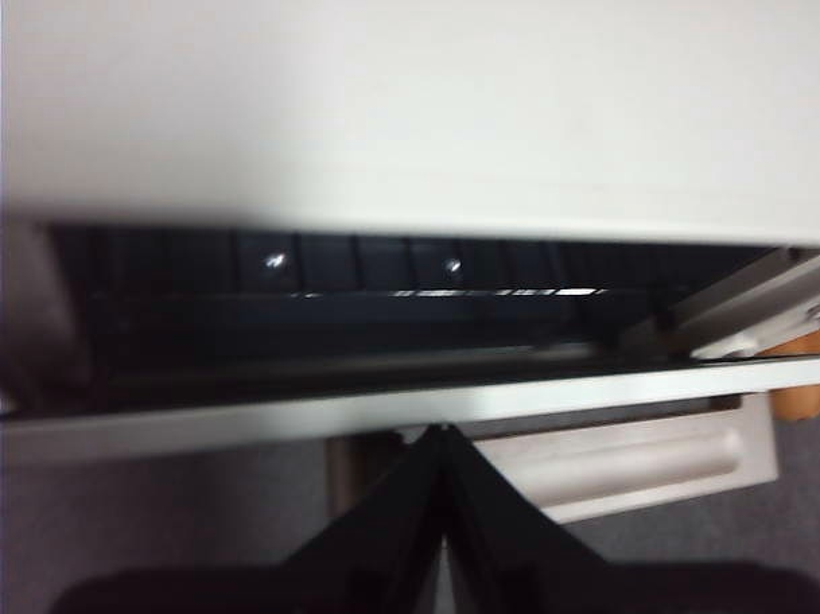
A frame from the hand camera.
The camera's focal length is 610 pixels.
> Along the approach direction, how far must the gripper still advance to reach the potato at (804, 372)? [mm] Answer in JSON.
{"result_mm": 86}
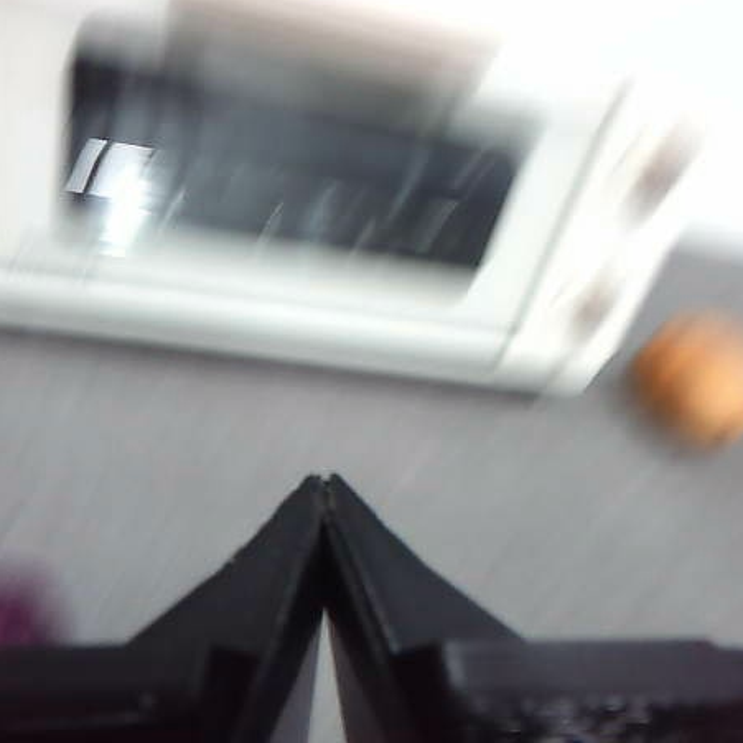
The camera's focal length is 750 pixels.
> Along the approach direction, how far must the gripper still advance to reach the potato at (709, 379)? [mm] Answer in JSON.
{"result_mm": 313}
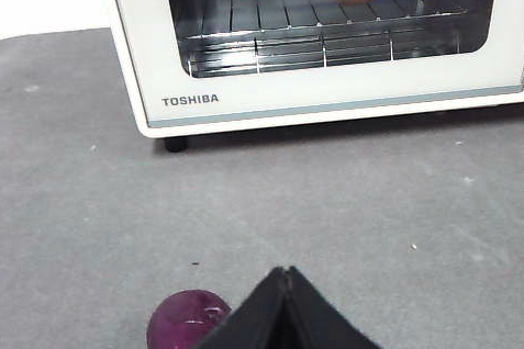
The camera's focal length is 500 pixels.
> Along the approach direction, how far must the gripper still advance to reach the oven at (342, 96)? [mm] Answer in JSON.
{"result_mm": 276}
